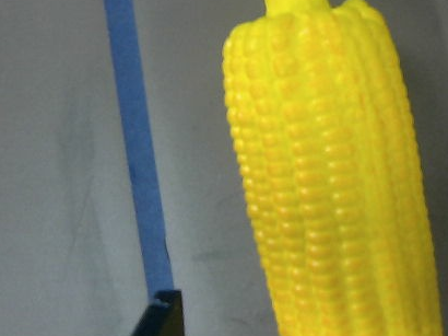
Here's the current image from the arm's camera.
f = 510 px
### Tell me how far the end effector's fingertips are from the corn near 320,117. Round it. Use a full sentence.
The gap between the jaw tips and the corn near 320,117 is about 7 centimetres.

